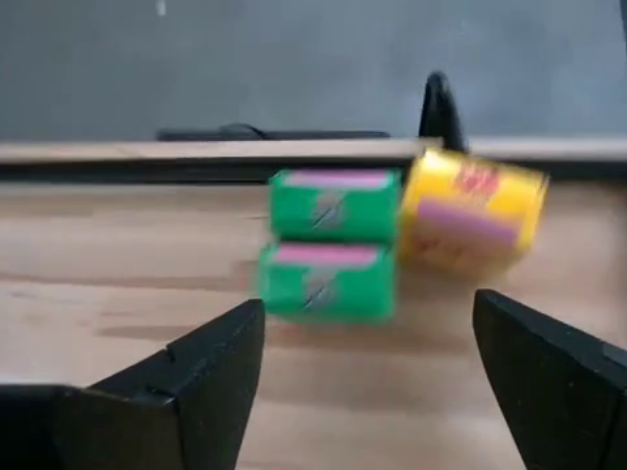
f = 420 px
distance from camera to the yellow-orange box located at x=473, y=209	227 mm
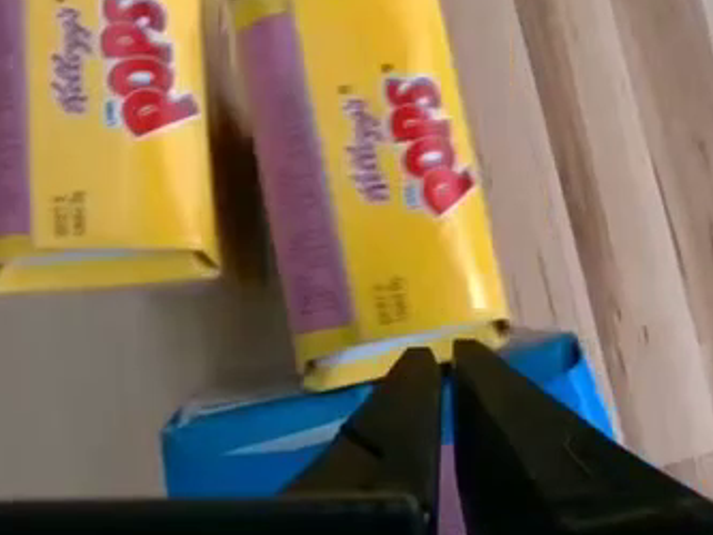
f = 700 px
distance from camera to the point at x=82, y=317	281 mm
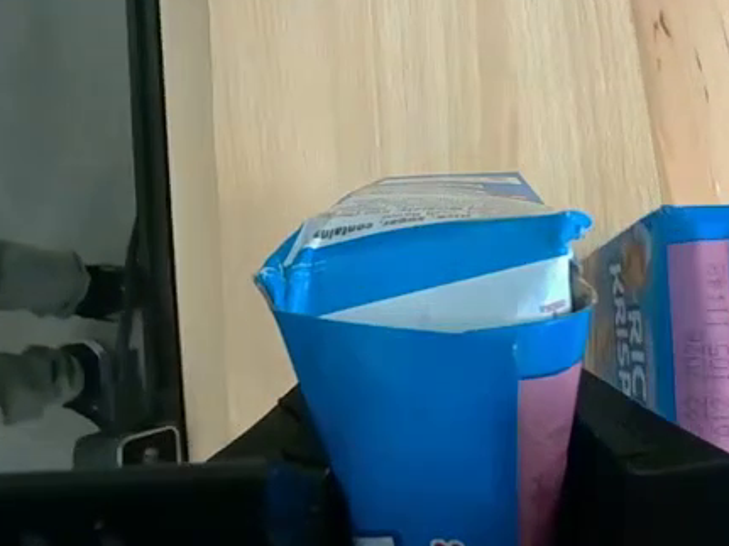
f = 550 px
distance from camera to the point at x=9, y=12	1421 mm
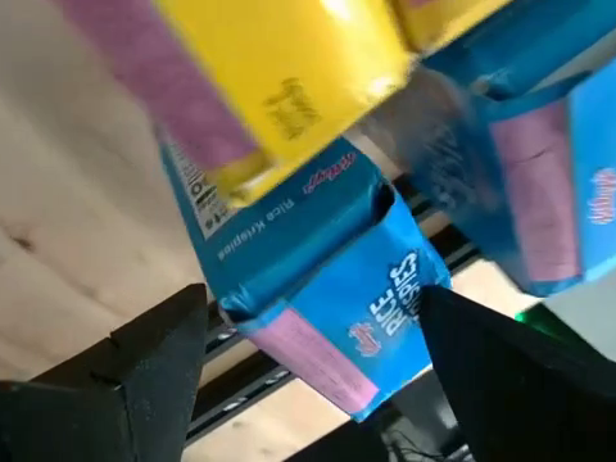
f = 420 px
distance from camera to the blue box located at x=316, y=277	91 mm
